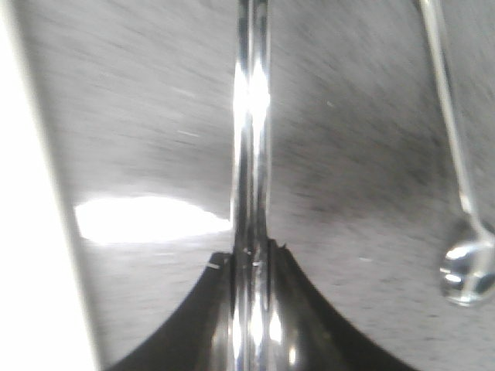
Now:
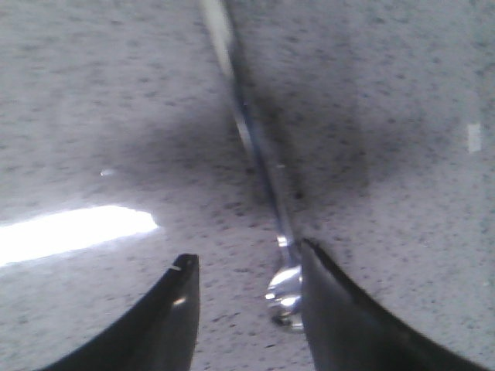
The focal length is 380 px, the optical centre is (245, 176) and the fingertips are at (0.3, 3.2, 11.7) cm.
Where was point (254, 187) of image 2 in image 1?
[438, 158]
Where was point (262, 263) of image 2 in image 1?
[437, 233]
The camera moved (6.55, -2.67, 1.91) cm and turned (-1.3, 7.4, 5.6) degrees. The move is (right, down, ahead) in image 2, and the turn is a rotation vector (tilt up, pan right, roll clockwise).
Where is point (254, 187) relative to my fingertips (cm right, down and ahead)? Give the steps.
Match in image 1: (438, 158)
Lens distortion: small
Corrected for the turn = (438, 158) rotated by (1.3, -7.4, -5.6) degrees = (377, 135)
Parallax in x = 377 - 254 = 123 px
Pixels from centre = 377 - 245 = 132 px
Depth = (focal length * move right - pixels from centre * move ahead) / parallax = (380 * 6.55 - 132 * 1.91) / 123 = (2489 - 252.12) / 123 = 2236.88 / 123 = 18.2 cm
Right of the camera = (x - centre x) * depth / focal length = (254 - 245) * 18.2 / 380 = 0.4 cm
Down from the camera = (y - centre y) * depth / focal length = (187 - 176) * 18.2 / 380 = 0.5 cm
Offset = (right, down, depth) - fingertips = (0.4, 0.5, 18.2) - (0.3, 3.2, 11.7) = (0.1, -2.7, 6.5) cm
Between the fingers? no
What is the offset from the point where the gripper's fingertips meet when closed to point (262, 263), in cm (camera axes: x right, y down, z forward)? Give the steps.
Match in image 1: (437, 233)
Lens distortion: small
Corrected for the turn = (437, 233) rotated by (1.3, -7.4, -5.6) degrees = (382, 206)
Parallax in x = 382 - 262 = 120 px
Pixels from centre = 382 - 245 = 137 px
Depth = (focal length * move right - pixels from centre * move ahead) / parallax = (380 * 6.55 - 137 * 1.91) / 120 = (2489 - 261.67) / 120 = 2227.33 / 120 = 18.6 cm
Right of the camera = (x - centre x) * depth / focal length = (262 - 245) * 18.6 / 380 = 0.8 cm
Down from the camera = (y - centre y) * depth / focal length = (263 - 176) * 18.6 / 380 = 4.3 cm
Offset = (right, down, depth) - fingertips = (0.8, 4.3, 18.6) - (0.3, 3.2, 11.7) = (0.5, 1.1, 6.9) cm
Between the fingers? no
